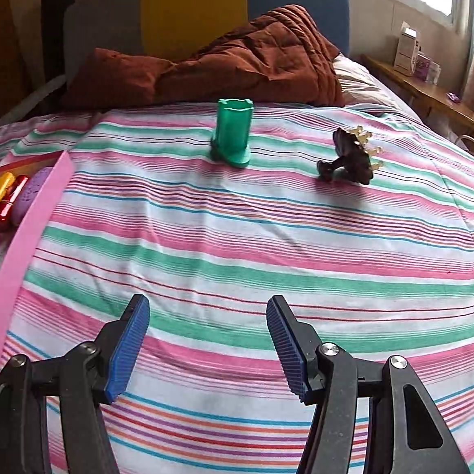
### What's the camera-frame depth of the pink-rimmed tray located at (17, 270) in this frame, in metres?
About 0.156 m.

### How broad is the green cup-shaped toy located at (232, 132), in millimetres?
About 36 mm.

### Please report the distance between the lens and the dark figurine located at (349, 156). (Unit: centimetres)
About 20.9 cm.

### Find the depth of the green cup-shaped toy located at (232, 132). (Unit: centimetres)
About 24.1 cm.

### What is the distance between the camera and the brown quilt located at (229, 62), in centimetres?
About 31.5 cm.

